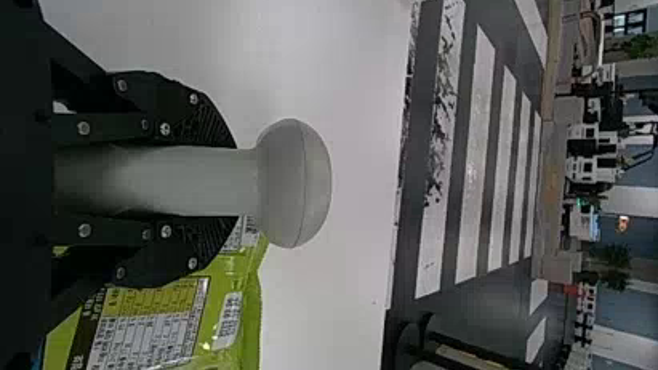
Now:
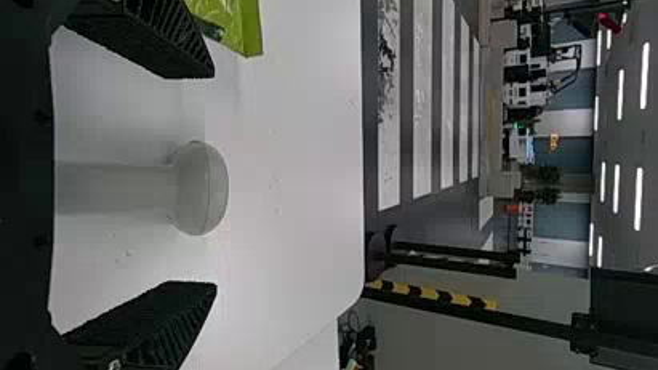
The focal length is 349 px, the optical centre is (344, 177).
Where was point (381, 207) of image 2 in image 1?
[418, 295]
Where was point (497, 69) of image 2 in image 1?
[559, 145]
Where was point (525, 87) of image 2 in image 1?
[592, 162]
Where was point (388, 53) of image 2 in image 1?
[441, 137]
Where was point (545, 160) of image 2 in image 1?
[611, 240]
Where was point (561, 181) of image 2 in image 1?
[631, 265]
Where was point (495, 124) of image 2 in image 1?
[554, 199]
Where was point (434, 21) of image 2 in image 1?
[493, 101]
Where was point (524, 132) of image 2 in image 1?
[587, 209]
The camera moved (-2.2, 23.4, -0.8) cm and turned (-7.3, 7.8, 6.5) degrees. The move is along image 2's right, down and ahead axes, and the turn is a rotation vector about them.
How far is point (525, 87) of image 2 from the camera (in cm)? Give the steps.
Match in image 1: (592, 162)
Lens distortion: small
Without the rotation = (592, 162) rotated by (7.3, -7.8, -6.5) degrees = (525, 96)
Shift in y = 96 - 87 = 9 px, too small to triangulate
Estimated depth ~ 804.8 cm
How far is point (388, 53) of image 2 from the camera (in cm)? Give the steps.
Match in image 1: (441, 137)
Lens distortion: small
Without the rotation = (441, 137) rotated by (7.3, -7.8, -6.5) degrees = (386, 85)
Shift in y = 85 - 53 = 32 px
Pixels from centre = 85 - 177 = -92 px
Depth = (focal length * move down - pixels from centre * move ahead) / shift = (349 * 23.4 - (-92) * (-0.8)) / 32 = (8166.6 - 73.6) / 32 = 8093 / 32 = 252.9 cm
